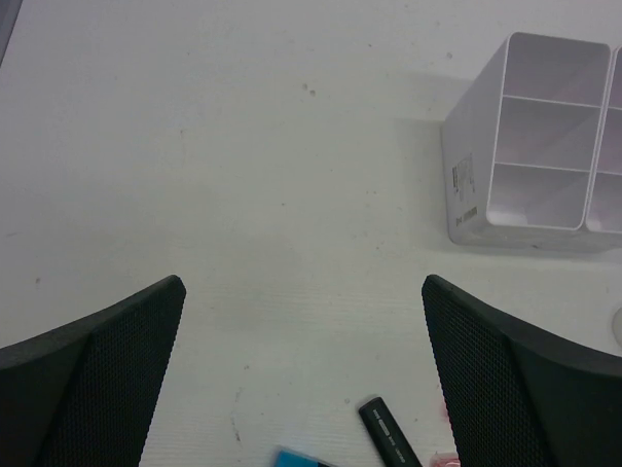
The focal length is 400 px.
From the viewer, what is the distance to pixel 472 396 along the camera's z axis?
103 millimetres

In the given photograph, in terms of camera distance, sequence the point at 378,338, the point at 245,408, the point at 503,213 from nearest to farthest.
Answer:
the point at 245,408 → the point at 378,338 → the point at 503,213

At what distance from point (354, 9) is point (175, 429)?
47.8 centimetres

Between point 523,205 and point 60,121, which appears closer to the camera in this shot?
point 60,121

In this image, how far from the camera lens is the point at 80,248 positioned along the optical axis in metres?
0.356

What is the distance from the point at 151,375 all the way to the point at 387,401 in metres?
0.282

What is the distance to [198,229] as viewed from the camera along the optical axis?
37.5cm

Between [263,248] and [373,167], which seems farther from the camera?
[373,167]

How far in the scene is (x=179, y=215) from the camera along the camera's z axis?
14.80 inches

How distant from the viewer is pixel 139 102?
402 mm

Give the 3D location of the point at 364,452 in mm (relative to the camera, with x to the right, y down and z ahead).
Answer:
(46, 188, 339)

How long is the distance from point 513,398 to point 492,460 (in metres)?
0.020

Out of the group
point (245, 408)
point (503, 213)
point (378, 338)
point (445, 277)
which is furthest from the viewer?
point (503, 213)

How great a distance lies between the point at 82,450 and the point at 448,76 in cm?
49.0

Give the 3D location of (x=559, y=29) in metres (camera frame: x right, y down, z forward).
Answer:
(0.324, -0.265, 0.511)

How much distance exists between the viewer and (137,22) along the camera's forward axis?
42.8 centimetres

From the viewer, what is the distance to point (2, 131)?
0.376m

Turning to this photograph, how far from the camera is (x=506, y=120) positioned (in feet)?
1.165

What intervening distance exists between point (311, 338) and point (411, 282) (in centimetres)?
11.2

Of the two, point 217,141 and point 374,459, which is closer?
point 374,459

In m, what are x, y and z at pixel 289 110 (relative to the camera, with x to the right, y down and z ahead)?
(-0.023, -0.129, 0.423)

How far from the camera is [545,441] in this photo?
0.073m

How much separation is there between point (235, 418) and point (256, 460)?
38 millimetres
